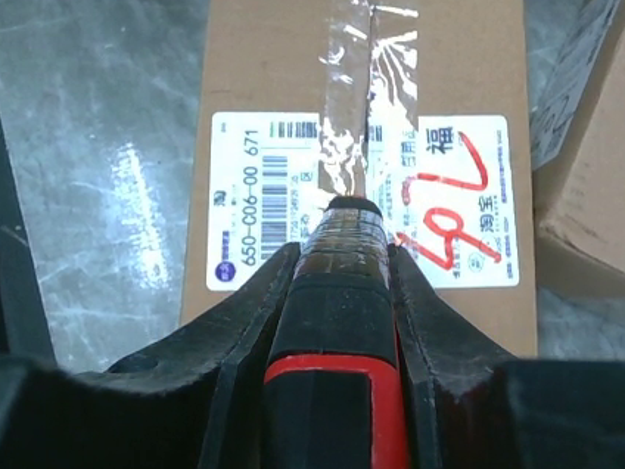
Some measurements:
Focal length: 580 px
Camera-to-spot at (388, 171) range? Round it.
Around 25 centimetres.
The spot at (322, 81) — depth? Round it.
Around 25 centimetres.
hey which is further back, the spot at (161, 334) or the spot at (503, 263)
The spot at (161, 334).
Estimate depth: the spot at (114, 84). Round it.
Around 35 centimetres.
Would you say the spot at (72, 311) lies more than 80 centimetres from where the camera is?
No.
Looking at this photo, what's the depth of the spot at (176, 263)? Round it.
Around 34 centimetres.
